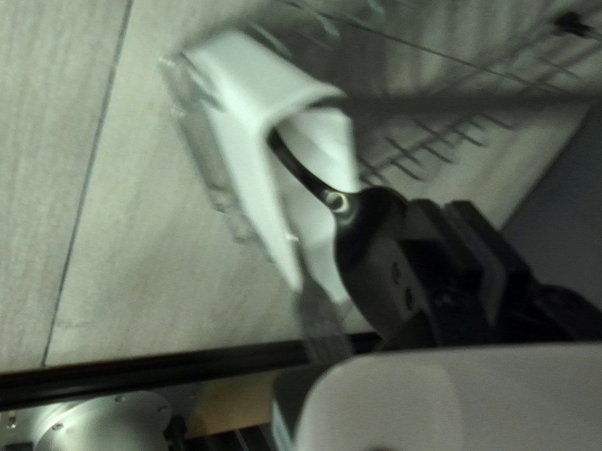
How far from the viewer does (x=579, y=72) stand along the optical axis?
47.4 cm

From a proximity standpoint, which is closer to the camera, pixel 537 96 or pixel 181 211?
pixel 181 211

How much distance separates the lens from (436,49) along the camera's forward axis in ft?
1.211

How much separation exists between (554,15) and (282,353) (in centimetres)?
37.1

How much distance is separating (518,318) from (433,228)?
32 millimetres

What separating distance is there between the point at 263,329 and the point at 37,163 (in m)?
0.280

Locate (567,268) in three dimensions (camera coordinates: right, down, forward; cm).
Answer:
(27.4, 4.6, 56.4)

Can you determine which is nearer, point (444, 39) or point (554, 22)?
point (444, 39)

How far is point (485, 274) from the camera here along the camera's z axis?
0.133m

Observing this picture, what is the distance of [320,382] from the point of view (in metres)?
0.083

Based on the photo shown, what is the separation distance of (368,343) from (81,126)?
421 mm

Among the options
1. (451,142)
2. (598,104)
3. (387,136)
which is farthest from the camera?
(598,104)

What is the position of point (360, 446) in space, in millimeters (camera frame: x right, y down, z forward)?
(8, 31, 73)

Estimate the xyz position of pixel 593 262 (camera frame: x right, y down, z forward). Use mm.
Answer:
(292, 38, 549)

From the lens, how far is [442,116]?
16.52 inches

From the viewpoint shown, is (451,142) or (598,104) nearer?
(451,142)

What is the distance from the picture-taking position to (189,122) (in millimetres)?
305

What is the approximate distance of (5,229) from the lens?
28.5 centimetres

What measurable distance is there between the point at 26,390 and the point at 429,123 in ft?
1.231

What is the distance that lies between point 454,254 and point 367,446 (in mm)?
72

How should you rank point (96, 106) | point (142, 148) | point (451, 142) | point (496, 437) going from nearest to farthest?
point (496, 437)
point (96, 106)
point (142, 148)
point (451, 142)

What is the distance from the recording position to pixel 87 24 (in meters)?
0.241

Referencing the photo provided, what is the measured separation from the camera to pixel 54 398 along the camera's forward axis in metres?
0.375
